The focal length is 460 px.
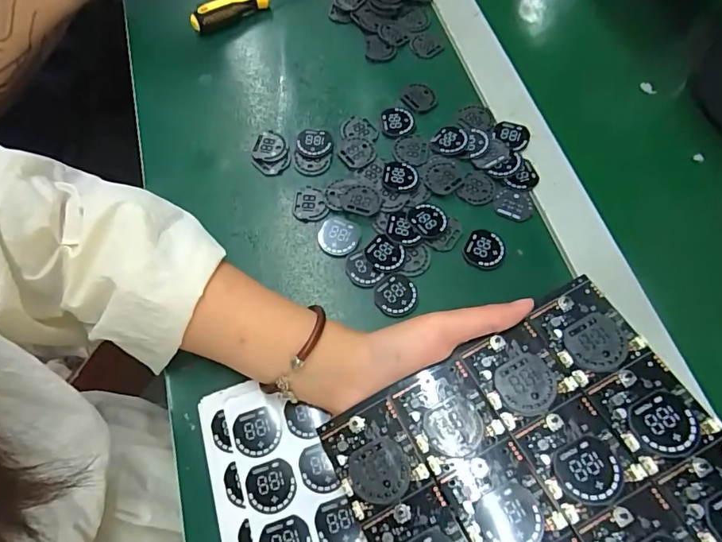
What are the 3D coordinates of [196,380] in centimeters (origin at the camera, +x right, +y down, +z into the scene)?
(-11.1, 7.4, 31.0)

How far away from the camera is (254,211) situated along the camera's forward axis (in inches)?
14.28

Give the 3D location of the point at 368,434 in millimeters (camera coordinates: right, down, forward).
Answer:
(4, 92, 261)

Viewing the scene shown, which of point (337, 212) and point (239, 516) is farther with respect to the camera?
point (337, 212)

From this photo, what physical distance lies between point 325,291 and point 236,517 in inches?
6.10

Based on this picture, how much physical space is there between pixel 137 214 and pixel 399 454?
21.0 centimetres

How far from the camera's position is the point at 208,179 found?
1.228ft

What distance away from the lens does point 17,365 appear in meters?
0.227

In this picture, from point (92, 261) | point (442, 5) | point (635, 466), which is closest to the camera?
point (635, 466)

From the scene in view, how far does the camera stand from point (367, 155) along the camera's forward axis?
387 mm

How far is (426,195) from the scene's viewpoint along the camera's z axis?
1.215 ft

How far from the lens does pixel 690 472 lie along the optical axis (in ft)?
0.766

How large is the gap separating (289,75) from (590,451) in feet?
1.248

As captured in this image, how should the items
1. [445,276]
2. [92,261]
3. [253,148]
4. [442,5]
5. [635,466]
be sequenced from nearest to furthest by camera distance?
[635,466]
[92,261]
[445,276]
[253,148]
[442,5]

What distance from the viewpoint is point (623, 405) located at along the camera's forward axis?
0.248 meters

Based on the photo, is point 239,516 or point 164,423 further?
point 164,423

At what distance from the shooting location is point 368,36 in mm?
440

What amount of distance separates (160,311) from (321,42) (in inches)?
12.25

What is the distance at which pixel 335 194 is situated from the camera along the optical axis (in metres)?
0.367

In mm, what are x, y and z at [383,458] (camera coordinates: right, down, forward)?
(12, 103, 254)

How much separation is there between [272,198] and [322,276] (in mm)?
79

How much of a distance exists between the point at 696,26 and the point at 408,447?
596 millimetres

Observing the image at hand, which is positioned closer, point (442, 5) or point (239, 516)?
point (239, 516)
